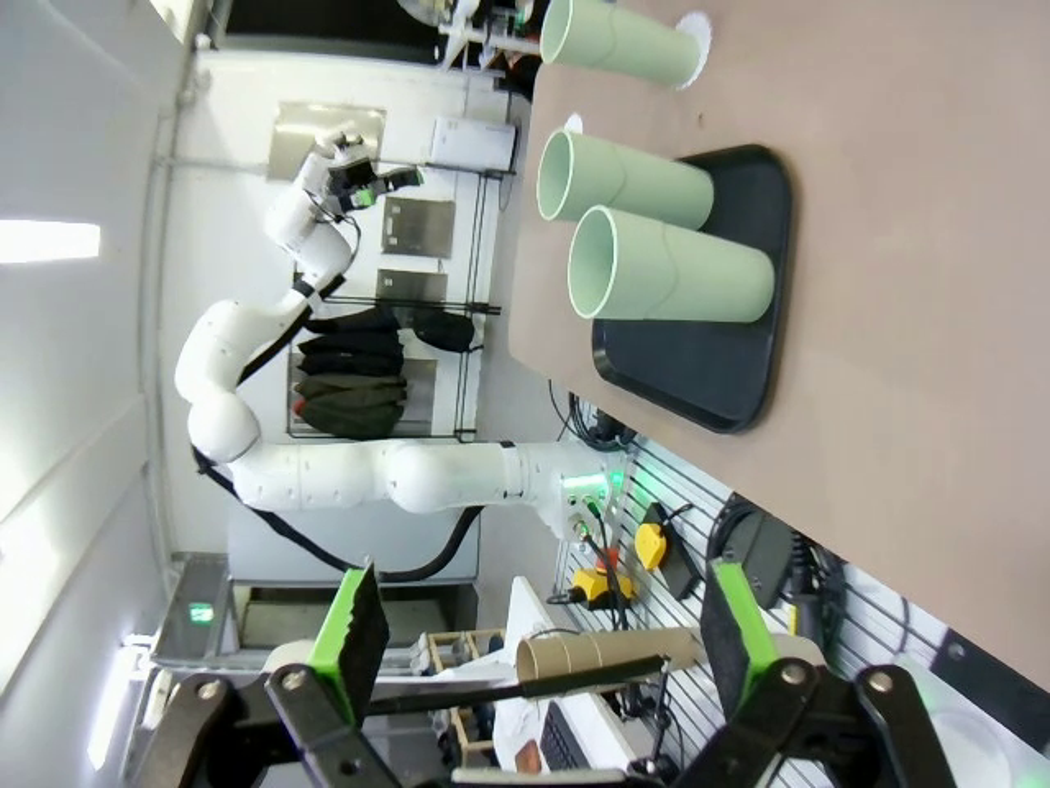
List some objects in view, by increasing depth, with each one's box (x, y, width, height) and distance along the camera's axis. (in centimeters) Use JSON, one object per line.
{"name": "light green cup", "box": [568, 207, 206, 116], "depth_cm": 40.9}
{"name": "light green cup", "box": [536, 130, 178, 100], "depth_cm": 48.6}
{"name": "light green cup", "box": [540, 0, 167, 87], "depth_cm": 50.5}
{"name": "black tray", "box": [592, 144, 200, 289], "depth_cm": 54.5}
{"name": "brown cardboard tube", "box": [515, 627, 190, 54], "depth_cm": 72.3}
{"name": "yellow black plug", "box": [571, 568, 64, 43], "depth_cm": 94.9}
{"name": "black keyboard", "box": [540, 703, 49, 69], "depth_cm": 104.3}
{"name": "wooden crate", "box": [427, 629, 78, 138], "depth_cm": 290.1}
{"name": "black jacket", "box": [295, 373, 112, 67], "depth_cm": 397.8}
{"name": "green exit sign", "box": [189, 602, 26, 23], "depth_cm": 412.7}

